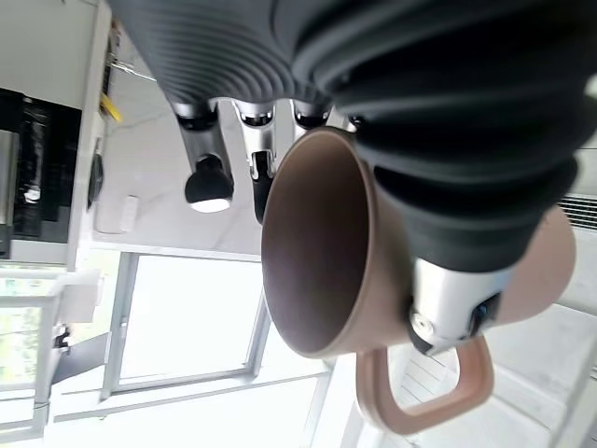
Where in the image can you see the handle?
[425,397]

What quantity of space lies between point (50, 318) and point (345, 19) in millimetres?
1608

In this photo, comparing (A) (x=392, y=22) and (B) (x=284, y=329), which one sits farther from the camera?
(B) (x=284, y=329)

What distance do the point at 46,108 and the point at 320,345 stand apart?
1.441m

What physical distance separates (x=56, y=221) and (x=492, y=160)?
59.49 inches

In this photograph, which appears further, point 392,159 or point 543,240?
point 543,240

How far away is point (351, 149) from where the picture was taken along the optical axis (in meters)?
0.095

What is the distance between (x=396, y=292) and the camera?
9.1cm

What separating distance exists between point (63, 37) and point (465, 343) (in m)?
1.508

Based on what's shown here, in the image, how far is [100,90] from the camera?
109.1cm

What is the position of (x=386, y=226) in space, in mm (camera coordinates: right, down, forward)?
(23, -4, 83)

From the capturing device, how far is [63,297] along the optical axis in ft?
4.311

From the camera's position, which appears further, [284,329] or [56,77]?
[56,77]

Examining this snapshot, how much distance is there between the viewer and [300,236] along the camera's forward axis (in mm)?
148

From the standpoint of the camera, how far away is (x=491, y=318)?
3.42 inches

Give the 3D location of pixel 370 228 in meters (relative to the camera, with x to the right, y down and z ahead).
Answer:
(0.019, -0.004, 0.084)

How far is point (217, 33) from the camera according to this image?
6.5 centimetres

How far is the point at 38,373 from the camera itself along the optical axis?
4.007 feet
